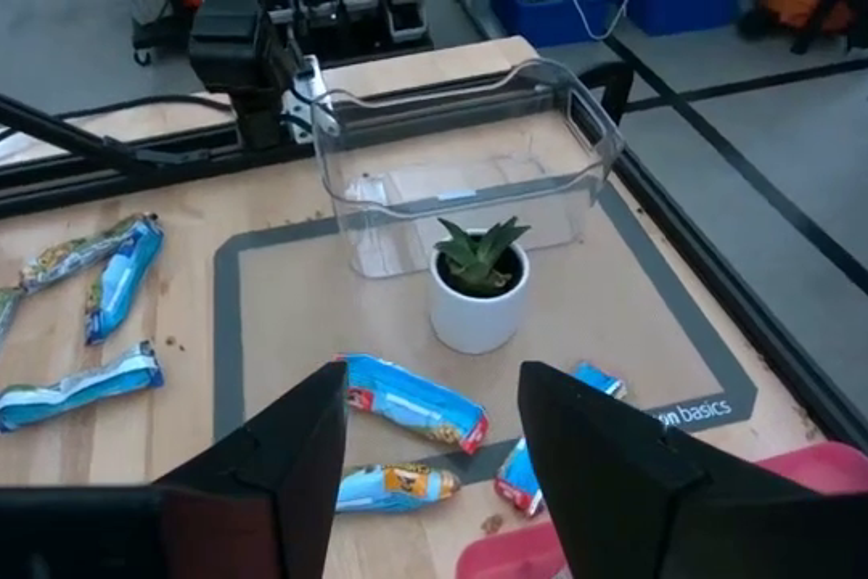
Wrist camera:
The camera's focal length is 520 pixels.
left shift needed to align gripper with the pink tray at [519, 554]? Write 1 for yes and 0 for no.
0
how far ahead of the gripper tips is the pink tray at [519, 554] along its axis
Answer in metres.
0.162 m along the approach axis.
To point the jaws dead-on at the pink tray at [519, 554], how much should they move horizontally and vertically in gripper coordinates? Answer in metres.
You'd move 0.078 m right and 0.223 m down.
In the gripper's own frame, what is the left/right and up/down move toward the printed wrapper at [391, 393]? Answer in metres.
Go 0.006 m left and 0.151 m down.
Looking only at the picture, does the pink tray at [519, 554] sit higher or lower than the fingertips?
In the picture, the pink tray at [519, 554] appears lower than the fingertips.
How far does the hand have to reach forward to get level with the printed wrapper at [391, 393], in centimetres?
Around 24.3 cm forward.
